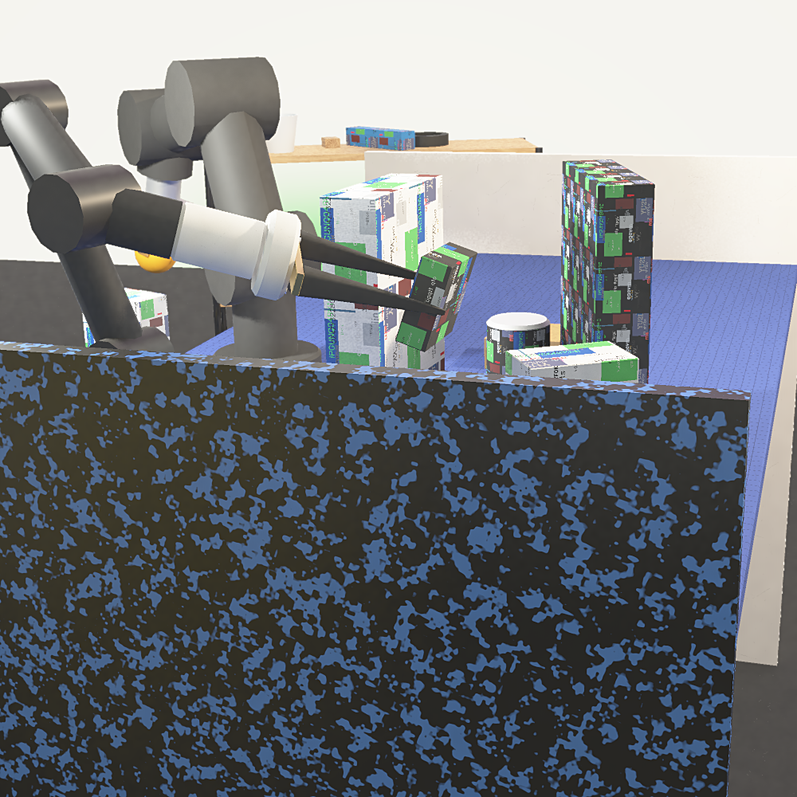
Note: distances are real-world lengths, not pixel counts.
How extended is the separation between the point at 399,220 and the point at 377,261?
0.711 ft

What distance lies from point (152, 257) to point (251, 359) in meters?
1.162

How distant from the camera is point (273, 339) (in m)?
1.653

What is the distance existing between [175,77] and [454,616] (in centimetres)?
102.4

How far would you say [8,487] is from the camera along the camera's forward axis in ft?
3.081

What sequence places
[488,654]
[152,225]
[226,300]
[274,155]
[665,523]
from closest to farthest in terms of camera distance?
[665,523] → [488,654] → [152,225] → [226,300] → [274,155]

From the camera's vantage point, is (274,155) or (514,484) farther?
(274,155)

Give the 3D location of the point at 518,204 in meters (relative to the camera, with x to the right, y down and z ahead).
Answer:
(0.225, -0.364, 2.445)

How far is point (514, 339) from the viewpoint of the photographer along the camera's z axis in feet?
4.877

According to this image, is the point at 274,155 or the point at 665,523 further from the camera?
the point at 274,155

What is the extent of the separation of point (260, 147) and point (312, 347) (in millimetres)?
265

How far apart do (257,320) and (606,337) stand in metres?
0.501

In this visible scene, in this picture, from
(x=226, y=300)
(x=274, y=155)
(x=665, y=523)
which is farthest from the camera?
(x=274, y=155)

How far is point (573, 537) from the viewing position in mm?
812

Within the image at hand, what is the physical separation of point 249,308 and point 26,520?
731 millimetres

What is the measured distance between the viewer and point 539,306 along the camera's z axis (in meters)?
2.056

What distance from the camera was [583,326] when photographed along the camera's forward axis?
1390mm

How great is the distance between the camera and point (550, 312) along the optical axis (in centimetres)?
201.3

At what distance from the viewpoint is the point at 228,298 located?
1.624 metres

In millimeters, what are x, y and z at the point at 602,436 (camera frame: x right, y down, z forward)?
(123, 23, 787)

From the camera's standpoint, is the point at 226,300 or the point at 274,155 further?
the point at 274,155

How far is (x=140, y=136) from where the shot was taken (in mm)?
1852

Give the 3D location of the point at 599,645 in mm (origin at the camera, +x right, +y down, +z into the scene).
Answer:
(128, 157, 828)
